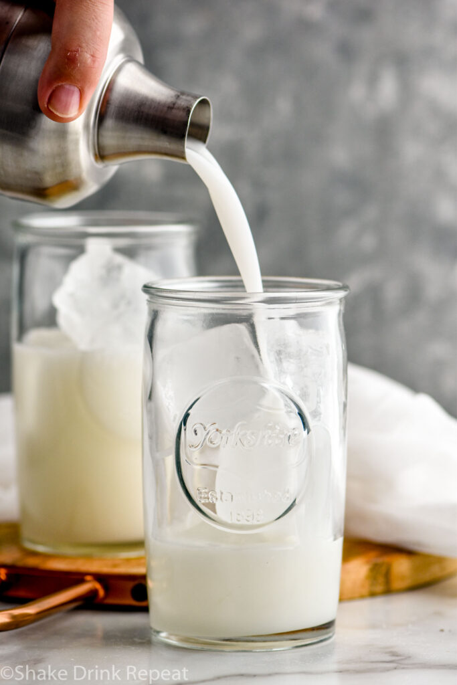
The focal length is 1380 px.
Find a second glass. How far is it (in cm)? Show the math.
Location: (86, 373)
Opposite edges: (73, 554), (100, 211)
Apparent size = sqrt((100 - 73)**2 + (554 - 211)**2) = 344 px
Physical size ~ 15.5 cm
Distance from the camera = focal length * physical size / apparent size = 1380 * 15.5 / 344 = 62.2 cm
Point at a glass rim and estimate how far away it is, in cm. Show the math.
Location: (238, 292)
Opposite edges: (142, 288), (347, 290)
Apparent size = sqrt((347 - 142)**2 + (290 - 288)**2) = 205 px
Physical size ~ 7.6 cm
Distance from the camera = focal length * physical size / apparent size = 1380 * 7.6 / 205 = 51.2 cm
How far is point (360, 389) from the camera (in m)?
0.67
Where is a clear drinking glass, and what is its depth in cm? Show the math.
Location: (245, 461)
Opposite edges: (239, 281), (241, 648)
Apparent size = sqrt((241 - 239)**2 + (648 - 281)**2) = 367 px
Physical size ~ 13.4 cm
Distance from the camera = focal length * physical size / apparent size = 1380 * 13.4 / 367 = 50.4 cm
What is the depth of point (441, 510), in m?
0.60
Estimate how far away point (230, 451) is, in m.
0.50
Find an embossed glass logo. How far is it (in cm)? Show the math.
Location: (243, 453)
Opposite edges: (234, 530), (252, 378)
Apparent size = sqrt((252 - 234)**2 + (530 - 378)**2) = 153 px
Physical size ~ 5.5 cm
Distance from the camera = focal length * physical size / apparent size = 1380 * 5.5 / 153 = 49.6 cm
